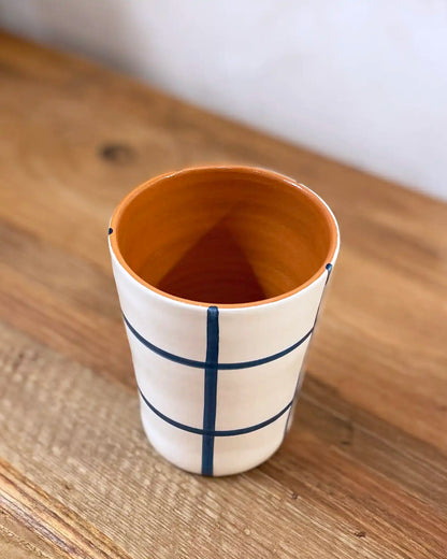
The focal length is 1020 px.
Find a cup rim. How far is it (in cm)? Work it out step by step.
Pixel: (227, 169)
Edge pixels: (109, 227), (339, 233)
Span in pixels = √((339 − 109)² + (233 − 227)²) = 230 px
Real span ≈ 8.5 cm
Depth = focal length × real span ÷ span in pixels = 1020 × 8.5 ÷ 230 = 37.7 cm
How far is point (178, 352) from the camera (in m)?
0.362
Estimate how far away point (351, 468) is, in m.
0.429
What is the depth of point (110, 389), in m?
0.456
